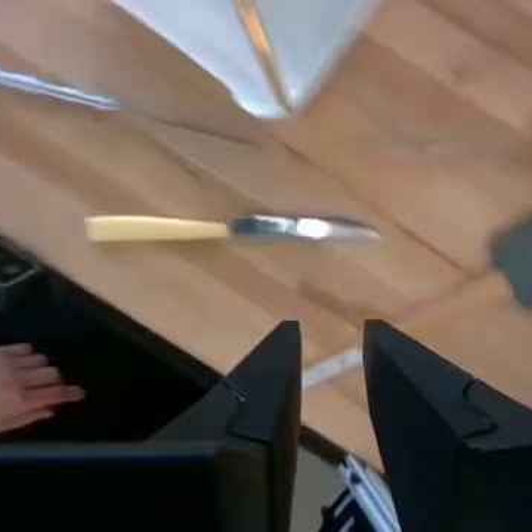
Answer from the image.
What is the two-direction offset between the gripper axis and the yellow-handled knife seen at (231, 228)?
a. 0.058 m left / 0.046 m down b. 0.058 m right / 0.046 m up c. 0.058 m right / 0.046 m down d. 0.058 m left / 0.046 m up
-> a. 0.058 m left / 0.046 m down
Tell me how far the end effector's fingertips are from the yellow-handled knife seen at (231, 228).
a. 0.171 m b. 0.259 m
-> b. 0.259 m
